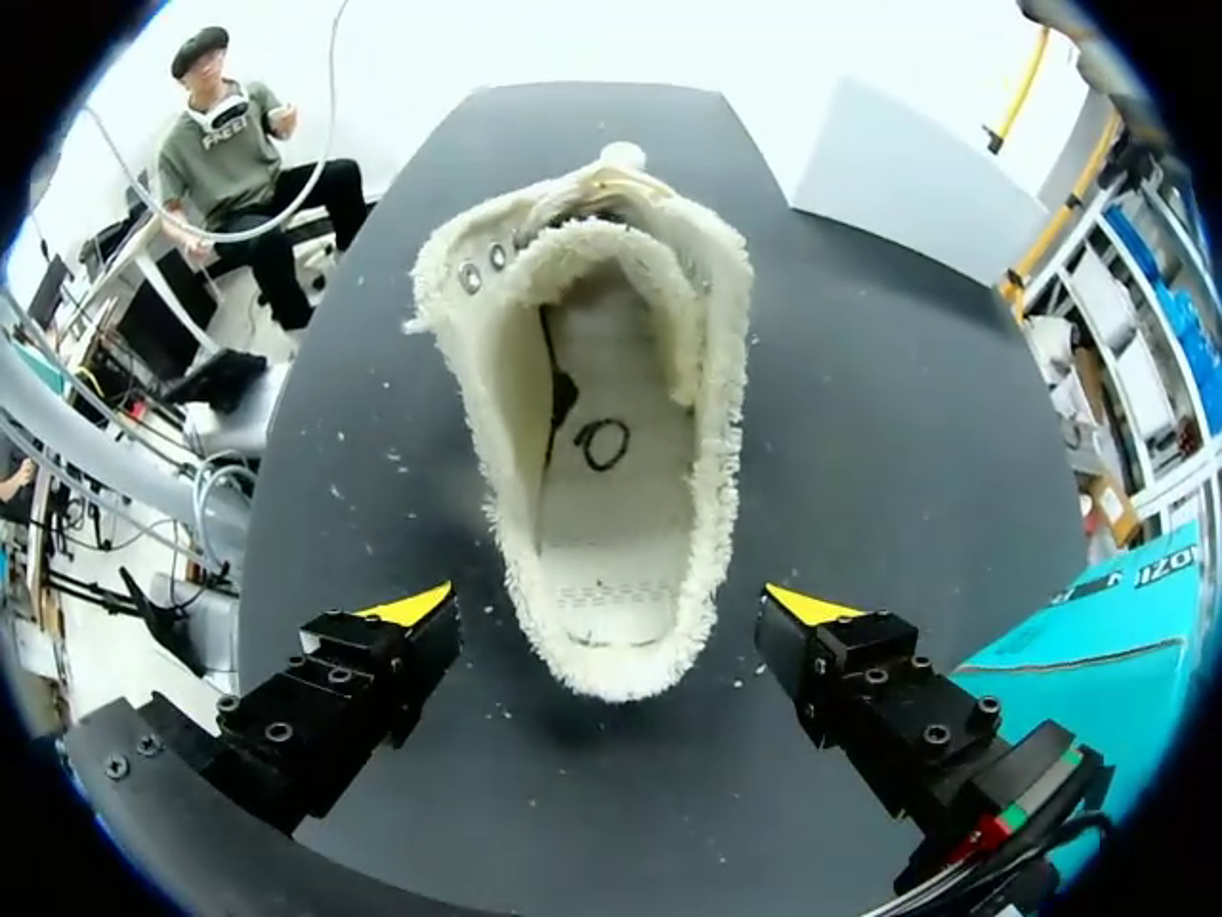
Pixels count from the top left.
If the gripper always grabs whichever remaining object is closest to the camera, would it grab the insole later than the shoe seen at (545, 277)?
yes
In a depth map coloured red for near and blue for far, would the shoe be redder than the insole?
yes
